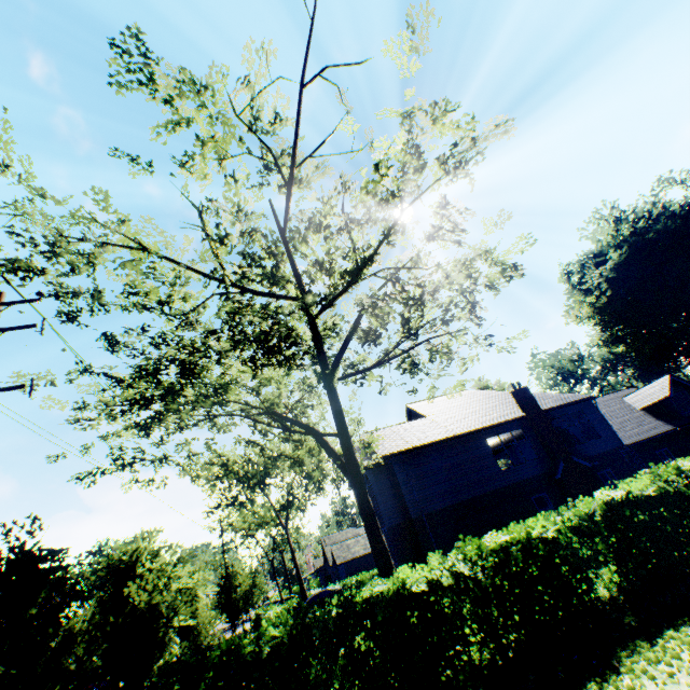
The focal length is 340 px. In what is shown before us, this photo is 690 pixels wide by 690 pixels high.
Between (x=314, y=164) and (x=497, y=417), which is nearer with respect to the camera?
(x=314, y=164)

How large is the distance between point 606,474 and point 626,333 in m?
40.5

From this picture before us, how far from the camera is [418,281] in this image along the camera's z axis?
1298 cm

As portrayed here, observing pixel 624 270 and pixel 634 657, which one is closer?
pixel 634 657

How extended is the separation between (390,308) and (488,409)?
58.0ft

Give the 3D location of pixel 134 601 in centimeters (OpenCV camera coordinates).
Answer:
(-795, 965, 1301)

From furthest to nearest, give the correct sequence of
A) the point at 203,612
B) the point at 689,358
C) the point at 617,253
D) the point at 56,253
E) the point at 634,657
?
the point at 689,358 → the point at 617,253 → the point at 203,612 → the point at 56,253 → the point at 634,657

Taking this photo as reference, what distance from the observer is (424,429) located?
72.7 feet

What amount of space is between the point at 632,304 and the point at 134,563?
5711cm

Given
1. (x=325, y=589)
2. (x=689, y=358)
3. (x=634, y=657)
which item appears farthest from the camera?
(x=689, y=358)

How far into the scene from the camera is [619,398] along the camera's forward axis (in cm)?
2931

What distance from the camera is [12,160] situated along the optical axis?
775cm

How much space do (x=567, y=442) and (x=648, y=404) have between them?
6.99 metres

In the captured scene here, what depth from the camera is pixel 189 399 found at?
11062 mm

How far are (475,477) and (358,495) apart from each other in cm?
1193

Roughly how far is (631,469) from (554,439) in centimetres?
525

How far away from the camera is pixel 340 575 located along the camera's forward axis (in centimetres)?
4725

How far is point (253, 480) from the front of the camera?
40.2 m

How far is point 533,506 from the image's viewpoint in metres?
19.3

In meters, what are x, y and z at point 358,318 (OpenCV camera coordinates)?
(0.44, -0.87, 11.30)

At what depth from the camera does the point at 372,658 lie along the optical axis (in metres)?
7.50

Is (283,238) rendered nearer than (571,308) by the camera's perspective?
Yes

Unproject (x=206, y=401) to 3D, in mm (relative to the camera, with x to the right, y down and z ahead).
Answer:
(-5139, 2099, 12797)
